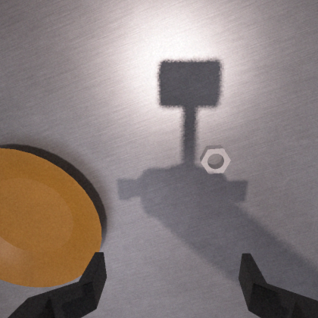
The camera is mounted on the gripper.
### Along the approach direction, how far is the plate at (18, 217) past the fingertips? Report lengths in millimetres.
Approximately 132 mm

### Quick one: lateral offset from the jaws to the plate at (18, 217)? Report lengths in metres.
Left by 0.180 m

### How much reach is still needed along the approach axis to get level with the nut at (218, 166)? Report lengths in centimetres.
Approximately 12.4 cm

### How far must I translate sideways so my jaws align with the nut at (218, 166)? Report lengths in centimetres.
Right by 4.6 cm

